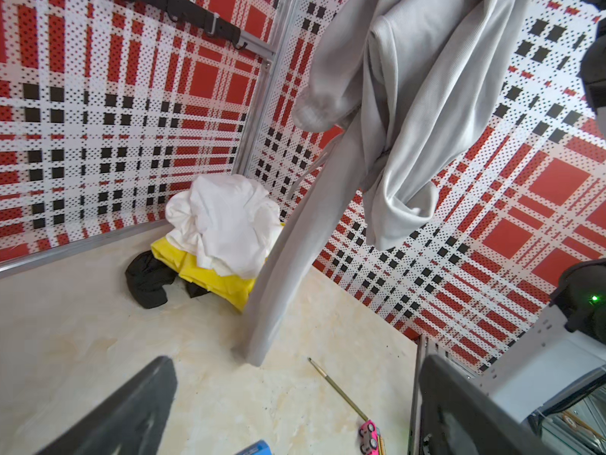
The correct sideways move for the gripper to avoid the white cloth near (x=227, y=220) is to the right.
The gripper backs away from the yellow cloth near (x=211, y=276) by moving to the right.
